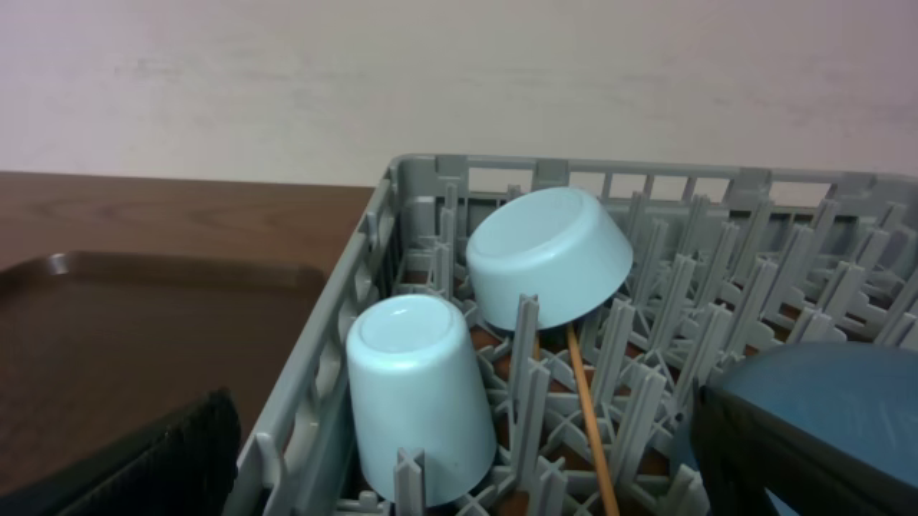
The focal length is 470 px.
- the white bowl at pixel 550,248 width (real): 10.1 cm
- the white bowl at pixel 550,248 depth value: 28.0 cm
- viewer distance to the white cup at pixel 419,399: 19.9 cm
